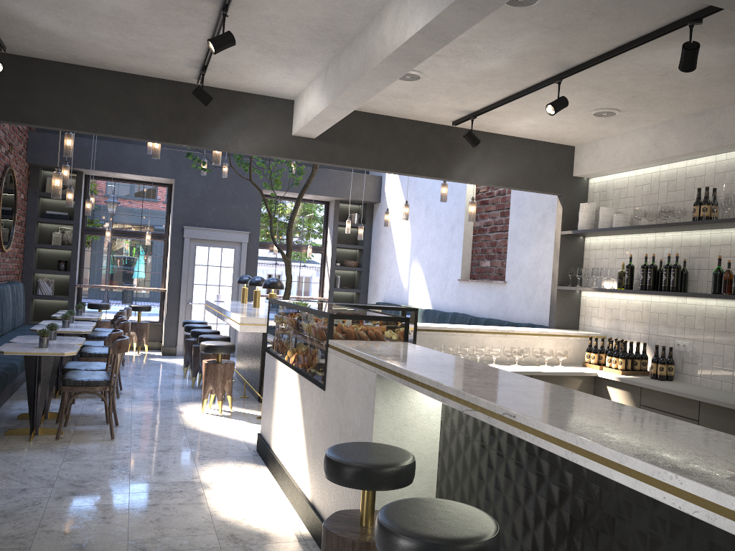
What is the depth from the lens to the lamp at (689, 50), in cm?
331.9
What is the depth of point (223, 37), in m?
3.529
